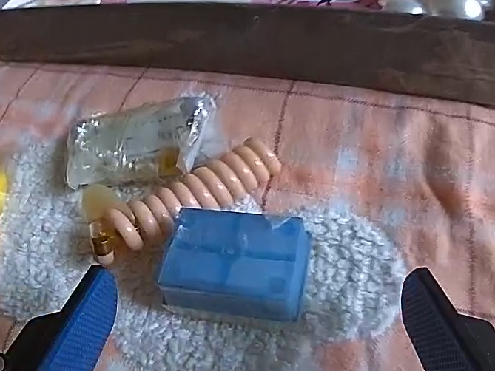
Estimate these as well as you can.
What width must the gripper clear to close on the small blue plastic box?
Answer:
about 4.3 cm
